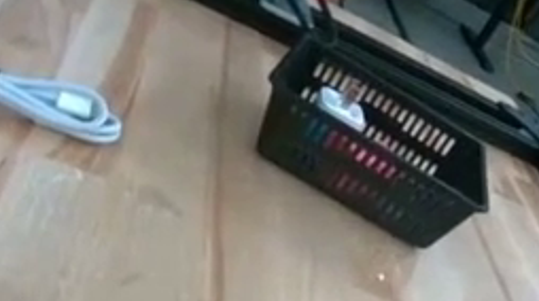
With the gripper opened to 20 cm, will the black basket @ (400, 170) fit between the fingers? Answer: yes
